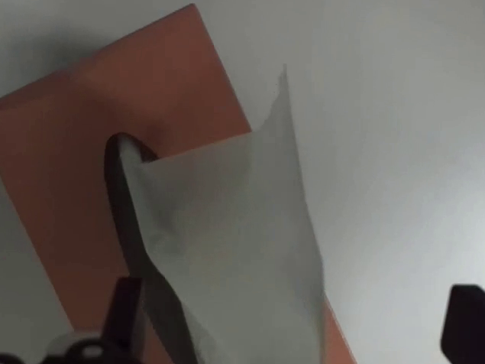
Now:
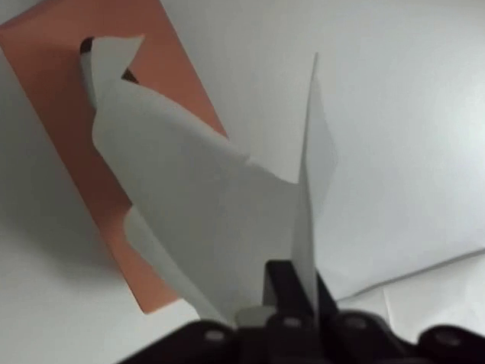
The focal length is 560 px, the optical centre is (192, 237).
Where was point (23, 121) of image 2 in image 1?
[8, 220]
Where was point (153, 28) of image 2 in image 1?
[219, 123]
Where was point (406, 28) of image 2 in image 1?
out of view
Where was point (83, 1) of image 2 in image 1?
[114, 77]
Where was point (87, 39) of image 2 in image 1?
[117, 134]
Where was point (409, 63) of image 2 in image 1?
out of view
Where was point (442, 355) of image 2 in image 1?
on the gripper
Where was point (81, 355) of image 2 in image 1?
out of view
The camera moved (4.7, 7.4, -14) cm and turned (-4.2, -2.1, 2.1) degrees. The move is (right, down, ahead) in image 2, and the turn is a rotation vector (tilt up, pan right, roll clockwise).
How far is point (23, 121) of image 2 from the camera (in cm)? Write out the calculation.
Match in image 1: (8, 220)
Lens distortion: small
Corrected for the turn = (8, 220) rotated by (4.2, 2.1, -2.1) degrees = (28, 186)
Shift in y = 186 - 121 = 65 px
Pixels from centre = 186 - 237 = -51 px
Depth = (focal length · move down - pixels from centre · move ahead) / shift = (560 · 7.4 - (-51) · (-14)) / 65 = (4144 - 714) / 65 = 3430 / 65 = 52.8 cm
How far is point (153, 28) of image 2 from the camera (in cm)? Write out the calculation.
Match in image 1: (219, 123)
Lens distortion: small
Corrected for the turn = (219, 123) rotated by (4.2, 2.1, -2.1) degrees = (235, 78)
Shift in x = 235 - 153 = 82 px
Pixels from centre = 235 - 192 = 43 px
Depth = (focal length · move right - pixels from centre · move ahead) / shift = (560 · 4.7 - 43 · (-14)) / 82 = (2632 - (-602)) / 82 = 3234 / 82 = 39.4 cm
